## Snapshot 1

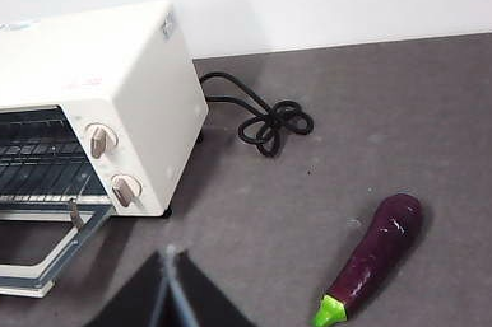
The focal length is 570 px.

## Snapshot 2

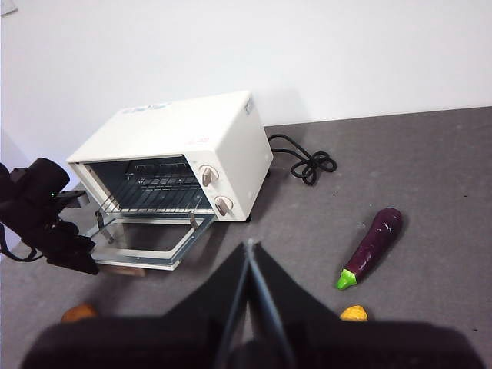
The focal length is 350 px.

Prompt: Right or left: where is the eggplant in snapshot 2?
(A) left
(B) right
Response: B

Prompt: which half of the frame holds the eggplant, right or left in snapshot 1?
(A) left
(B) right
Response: B

